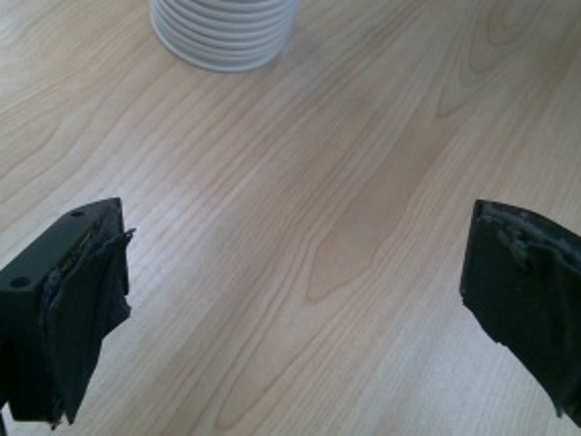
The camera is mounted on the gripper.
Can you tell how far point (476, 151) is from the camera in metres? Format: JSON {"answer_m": 0.238}
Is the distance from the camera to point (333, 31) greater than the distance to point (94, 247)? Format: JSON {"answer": true}
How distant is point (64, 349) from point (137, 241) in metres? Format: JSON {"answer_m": 0.118}
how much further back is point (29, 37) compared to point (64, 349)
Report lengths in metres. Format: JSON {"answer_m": 0.139}
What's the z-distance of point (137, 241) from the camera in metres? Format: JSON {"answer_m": 0.171}
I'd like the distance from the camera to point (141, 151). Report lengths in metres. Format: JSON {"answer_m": 0.188}
